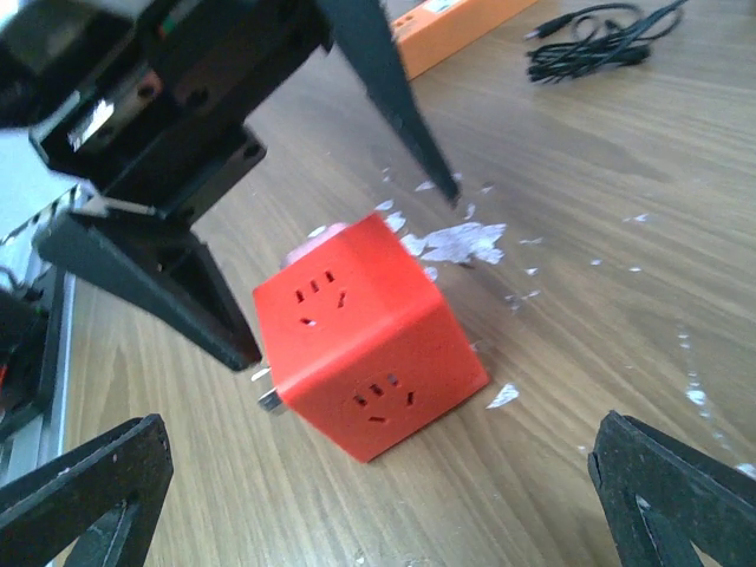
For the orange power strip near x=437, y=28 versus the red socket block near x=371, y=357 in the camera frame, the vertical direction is up.
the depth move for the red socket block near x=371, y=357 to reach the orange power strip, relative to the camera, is farther
